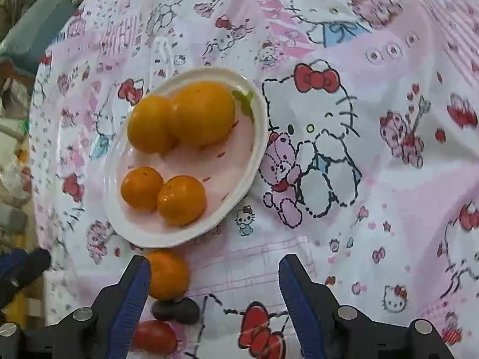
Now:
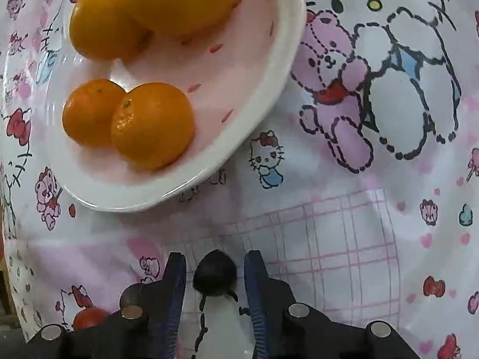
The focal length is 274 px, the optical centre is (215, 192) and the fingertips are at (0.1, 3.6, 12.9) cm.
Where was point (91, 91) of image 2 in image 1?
[139, 173]
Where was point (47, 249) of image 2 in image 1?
[92, 278]
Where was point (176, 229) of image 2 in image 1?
[189, 260]
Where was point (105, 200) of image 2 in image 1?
[149, 241]
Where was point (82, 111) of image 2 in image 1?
[134, 186]
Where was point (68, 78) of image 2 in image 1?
[119, 160]
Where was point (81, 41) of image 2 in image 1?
[135, 140]
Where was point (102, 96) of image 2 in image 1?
[147, 178]
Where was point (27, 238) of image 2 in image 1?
[75, 269]
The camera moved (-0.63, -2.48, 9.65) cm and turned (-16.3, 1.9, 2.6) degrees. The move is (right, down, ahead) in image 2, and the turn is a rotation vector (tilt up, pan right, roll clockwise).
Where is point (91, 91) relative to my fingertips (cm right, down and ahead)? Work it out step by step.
Match in image 1: (139, 173)
Lens distortion: too large to triangulate
Depth by eye ≈ 13.6 cm
Right of the camera ≈ -7.0 cm
Down from the camera ≈ -5.7 cm
Offset = (right, down, depth) - fingertips = (-7.0, -5.7, 13.6) - (0.1, 3.6, 12.9) = (-7.1, -9.3, 0.7) cm
If I closed now, would that point be between the fingertips? no
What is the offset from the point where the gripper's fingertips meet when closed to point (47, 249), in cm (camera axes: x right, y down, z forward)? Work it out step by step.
Match in image 1: (92, 278)
Lens distortion: too large to triangulate
Depth by eye ≈ 19.3 cm
Right of the camera ≈ -13.9 cm
Down from the camera ≈ 4.7 cm
Offset = (right, down, depth) - fingertips = (-13.9, 4.7, 19.3) - (0.1, 3.6, 12.9) = (-14.0, 1.1, 6.4) cm
If I closed now, would that point be between the fingertips? no
